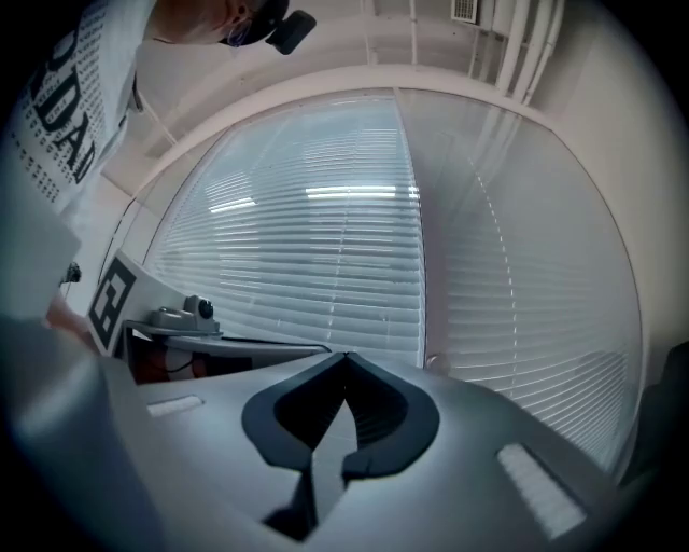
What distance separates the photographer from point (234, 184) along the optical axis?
395 millimetres

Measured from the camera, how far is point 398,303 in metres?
0.225

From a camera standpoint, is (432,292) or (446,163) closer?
(432,292)

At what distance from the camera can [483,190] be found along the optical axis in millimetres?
275

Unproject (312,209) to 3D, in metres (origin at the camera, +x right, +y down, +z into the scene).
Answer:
(-0.065, -0.125, 0.305)

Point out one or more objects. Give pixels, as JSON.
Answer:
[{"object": "blinds", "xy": [324, 248]}]

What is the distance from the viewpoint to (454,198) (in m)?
0.273

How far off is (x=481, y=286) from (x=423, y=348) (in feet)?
0.456

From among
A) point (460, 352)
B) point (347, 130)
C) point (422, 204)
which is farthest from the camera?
point (347, 130)

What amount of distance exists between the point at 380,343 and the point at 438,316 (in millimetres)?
92

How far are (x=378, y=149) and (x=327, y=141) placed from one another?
0.153 m

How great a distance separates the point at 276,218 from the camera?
0.314 m

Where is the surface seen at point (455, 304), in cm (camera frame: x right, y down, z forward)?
(16.3, 4.6, 21.3)

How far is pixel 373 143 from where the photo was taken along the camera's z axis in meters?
0.355

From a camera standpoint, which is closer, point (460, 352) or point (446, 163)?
point (460, 352)

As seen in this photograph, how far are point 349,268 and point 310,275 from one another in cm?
6.4

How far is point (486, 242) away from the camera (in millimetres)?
238

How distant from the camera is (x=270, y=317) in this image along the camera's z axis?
247 mm
